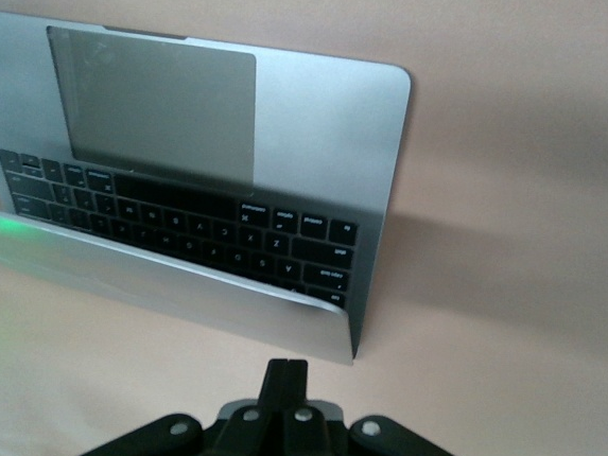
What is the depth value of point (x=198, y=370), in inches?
14.7 inches.
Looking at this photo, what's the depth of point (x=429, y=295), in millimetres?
271 millimetres.
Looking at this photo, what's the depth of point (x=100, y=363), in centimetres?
41.4 centimetres.
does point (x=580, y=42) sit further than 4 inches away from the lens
Yes.
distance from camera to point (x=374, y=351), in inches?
12.0 inches.
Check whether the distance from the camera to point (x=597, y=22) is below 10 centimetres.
No.
